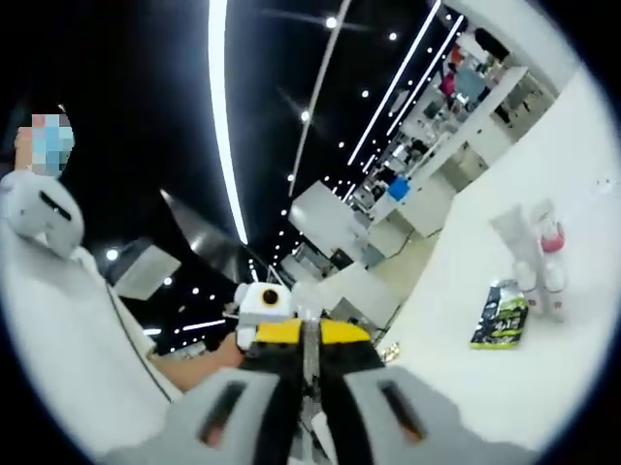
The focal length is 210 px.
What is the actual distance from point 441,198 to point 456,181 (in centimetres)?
60.9

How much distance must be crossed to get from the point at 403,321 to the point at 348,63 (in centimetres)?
364.4

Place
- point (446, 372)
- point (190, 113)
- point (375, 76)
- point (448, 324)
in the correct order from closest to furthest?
point (446, 372) → point (448, 324) → point (190, 113) → point (375, 76)

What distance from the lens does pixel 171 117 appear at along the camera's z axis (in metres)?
1.412

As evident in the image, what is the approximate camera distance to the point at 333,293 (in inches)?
76.73

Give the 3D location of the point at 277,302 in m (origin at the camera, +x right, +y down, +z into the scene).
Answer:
(-0.044, 0.094, 0.250)

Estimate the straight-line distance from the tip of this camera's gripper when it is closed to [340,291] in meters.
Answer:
1.932

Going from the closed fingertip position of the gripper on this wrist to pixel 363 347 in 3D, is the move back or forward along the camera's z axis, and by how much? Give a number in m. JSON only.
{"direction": "back", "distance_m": 0.053}

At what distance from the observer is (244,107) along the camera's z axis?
2016 millimetres

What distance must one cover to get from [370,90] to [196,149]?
370.9cm

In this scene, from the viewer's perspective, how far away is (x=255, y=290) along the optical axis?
257mm

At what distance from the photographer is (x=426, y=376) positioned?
0.271 m

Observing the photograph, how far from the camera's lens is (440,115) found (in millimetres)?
3957

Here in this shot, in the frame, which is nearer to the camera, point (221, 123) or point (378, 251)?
point (221, 123)

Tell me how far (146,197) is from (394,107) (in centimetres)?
629.4

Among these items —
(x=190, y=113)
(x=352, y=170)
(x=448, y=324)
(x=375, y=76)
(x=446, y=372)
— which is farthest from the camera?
(x=352, y=170)

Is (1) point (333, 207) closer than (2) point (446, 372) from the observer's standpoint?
No

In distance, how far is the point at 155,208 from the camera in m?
2.042

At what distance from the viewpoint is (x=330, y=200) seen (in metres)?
4.968

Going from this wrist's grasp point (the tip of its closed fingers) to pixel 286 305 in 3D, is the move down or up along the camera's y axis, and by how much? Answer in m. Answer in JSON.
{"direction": "down", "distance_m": 0.043}

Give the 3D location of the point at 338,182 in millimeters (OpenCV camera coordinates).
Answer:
(733, -1332, 5535)

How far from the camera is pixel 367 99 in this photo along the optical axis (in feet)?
12.283

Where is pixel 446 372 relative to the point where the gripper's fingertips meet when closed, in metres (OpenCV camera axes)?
(0.232, 0.202, 0.108)

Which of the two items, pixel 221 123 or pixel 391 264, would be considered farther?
pixel 391 264

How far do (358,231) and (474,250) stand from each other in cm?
392.1

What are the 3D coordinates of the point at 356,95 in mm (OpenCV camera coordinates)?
(911, -2752, 3408)

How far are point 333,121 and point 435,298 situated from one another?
4041 mm
